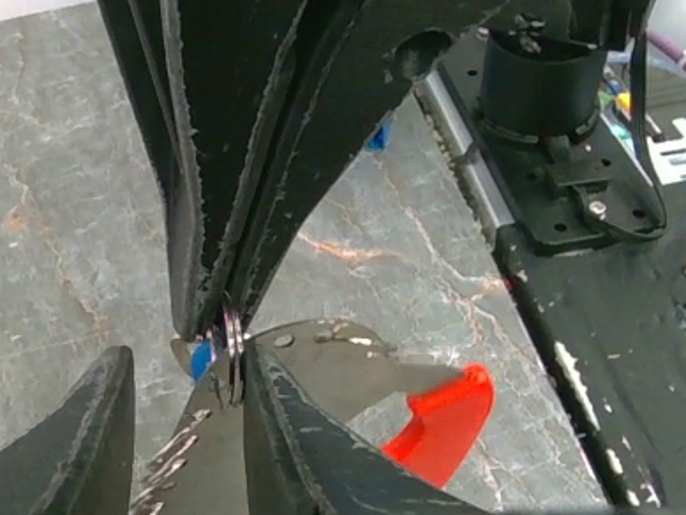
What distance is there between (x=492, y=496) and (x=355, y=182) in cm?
19.9

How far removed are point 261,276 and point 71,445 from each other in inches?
2.25

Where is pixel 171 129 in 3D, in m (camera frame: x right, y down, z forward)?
(-0.032, -0.024, 0.141)

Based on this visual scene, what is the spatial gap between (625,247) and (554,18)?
120 mm

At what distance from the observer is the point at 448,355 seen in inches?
14.86

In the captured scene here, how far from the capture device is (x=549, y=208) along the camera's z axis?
427mm

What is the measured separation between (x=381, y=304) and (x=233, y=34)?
1.020 feet

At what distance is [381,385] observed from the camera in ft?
0.58

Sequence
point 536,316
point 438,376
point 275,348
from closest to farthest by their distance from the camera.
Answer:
point 275,348 → point 438,376 → point 536,316

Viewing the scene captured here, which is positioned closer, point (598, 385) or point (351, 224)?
point (598, 385)

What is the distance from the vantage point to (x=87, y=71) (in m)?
0.55

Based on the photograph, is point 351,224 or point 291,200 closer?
point 291,200

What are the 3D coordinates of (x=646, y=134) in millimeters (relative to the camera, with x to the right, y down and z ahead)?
(168, -69, 473)

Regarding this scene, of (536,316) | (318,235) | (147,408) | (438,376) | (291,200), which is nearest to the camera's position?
(291,200)

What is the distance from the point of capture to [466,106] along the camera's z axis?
0.48m

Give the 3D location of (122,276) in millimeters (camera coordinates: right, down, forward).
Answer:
(-124, 10, 416)

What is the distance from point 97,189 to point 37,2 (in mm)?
294

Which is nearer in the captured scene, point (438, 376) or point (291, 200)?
point (291, 200)

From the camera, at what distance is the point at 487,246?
0.44 metres

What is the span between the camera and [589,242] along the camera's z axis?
414mm

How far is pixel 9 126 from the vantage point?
51.3cm

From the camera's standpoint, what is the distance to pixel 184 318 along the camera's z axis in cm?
14.6

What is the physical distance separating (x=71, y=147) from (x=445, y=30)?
1.443 feet
